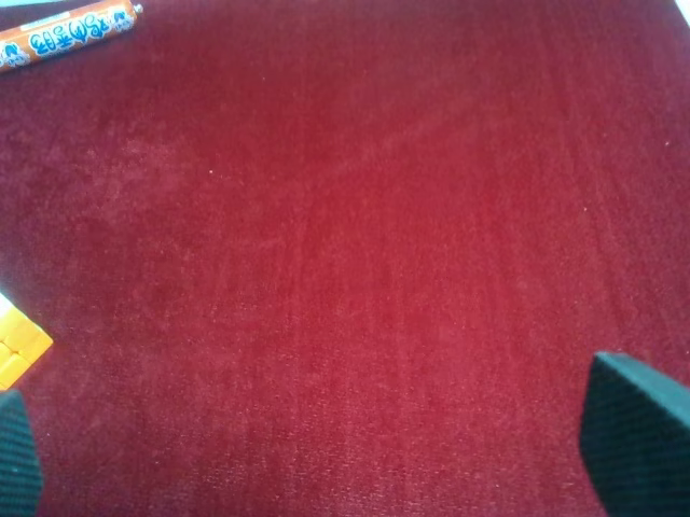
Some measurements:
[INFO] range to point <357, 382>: 39 centimetres
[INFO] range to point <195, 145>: 50 centimetres
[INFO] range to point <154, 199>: 47 centimetres
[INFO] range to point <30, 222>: 47 centimetres
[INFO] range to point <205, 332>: 42 centimetres
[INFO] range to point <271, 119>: 51 centimetres
